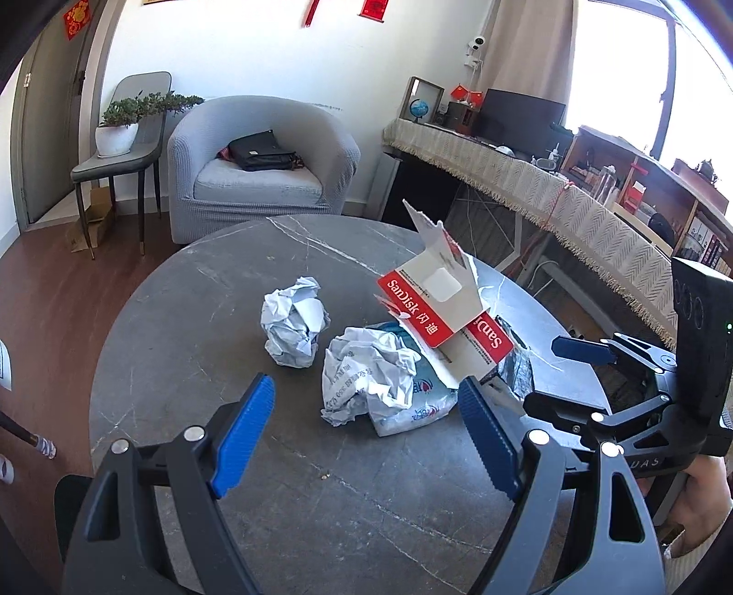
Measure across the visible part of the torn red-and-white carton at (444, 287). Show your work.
True size ≈ 6.1 cm
Edge pixels: (400, 323), (474, 265)
Size in the image = √((474 − 400)² + (323 − 265)²) = 94 px
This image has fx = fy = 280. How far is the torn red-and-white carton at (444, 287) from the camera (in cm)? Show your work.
Depth = focal length × true size / size in the image = 280 × 6.1 / 94 = 18.2 cm
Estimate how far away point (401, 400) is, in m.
0.12
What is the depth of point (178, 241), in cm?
89.3
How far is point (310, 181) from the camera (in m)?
0.99
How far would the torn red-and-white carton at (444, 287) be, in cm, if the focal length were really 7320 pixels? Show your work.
Depth = focal length × true size / size in the image = 7320 × 6.1 / 94 = 475.0 cm
